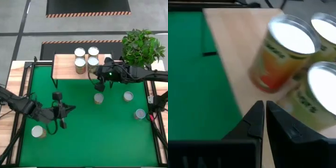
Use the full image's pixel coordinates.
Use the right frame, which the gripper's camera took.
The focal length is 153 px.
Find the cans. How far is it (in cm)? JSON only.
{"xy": [292, 51], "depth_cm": 17.3}
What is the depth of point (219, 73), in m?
0.408
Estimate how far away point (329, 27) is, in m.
0.223
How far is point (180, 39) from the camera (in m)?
0.429
